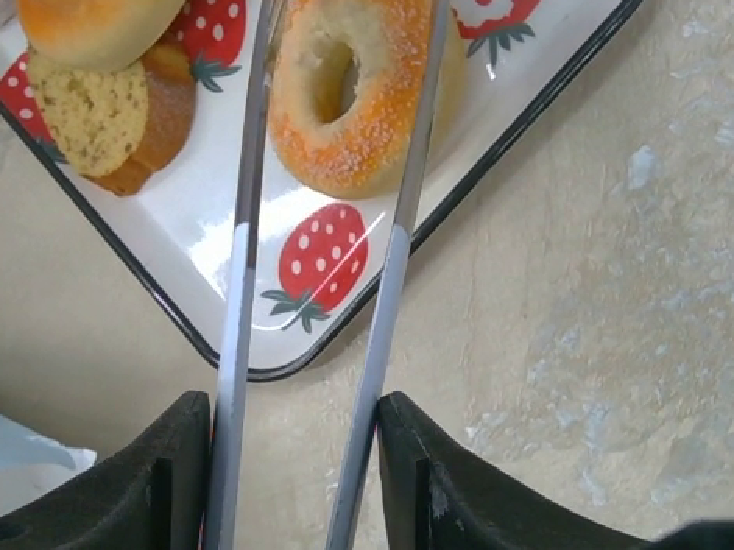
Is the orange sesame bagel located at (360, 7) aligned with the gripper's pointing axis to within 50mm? yes
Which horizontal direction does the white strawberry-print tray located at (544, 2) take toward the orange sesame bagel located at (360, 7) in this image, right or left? left
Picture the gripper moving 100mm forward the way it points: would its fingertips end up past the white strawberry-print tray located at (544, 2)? no
